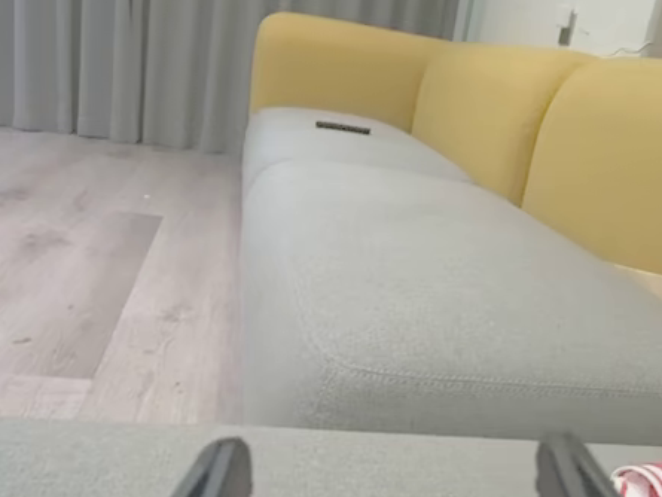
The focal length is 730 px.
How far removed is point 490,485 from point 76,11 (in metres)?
3.65

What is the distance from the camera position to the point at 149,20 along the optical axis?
3.64 metres

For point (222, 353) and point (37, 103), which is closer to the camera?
point (222, 353)

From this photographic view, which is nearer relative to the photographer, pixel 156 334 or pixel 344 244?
pixel 344 244

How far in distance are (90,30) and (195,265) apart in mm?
2068

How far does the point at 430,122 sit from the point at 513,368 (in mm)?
2046

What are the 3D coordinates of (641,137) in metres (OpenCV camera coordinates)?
(0.531, -0.189, 1.259)

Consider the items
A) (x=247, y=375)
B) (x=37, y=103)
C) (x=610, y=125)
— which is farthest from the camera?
(x=37, y=103)

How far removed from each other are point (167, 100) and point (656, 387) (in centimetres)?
333.4

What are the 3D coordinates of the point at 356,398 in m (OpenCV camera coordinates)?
(0.023, 0.134, 0.647)

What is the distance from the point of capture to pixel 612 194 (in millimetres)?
1321

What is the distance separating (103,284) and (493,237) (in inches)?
39.74

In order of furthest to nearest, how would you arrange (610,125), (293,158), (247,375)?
(293,158), (610,125), (247,375)

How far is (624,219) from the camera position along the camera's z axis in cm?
126.0

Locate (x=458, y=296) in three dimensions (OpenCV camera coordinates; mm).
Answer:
(141, 53, 797)

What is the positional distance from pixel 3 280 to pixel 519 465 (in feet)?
4.93

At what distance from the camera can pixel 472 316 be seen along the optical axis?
746 millimetres

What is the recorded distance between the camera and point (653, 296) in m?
0.98

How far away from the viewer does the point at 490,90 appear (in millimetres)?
2063

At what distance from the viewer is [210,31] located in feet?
12.11

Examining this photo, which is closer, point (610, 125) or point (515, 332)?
point (515, 332)

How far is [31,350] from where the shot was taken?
4.415 ft

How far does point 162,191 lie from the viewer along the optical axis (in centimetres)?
279.2
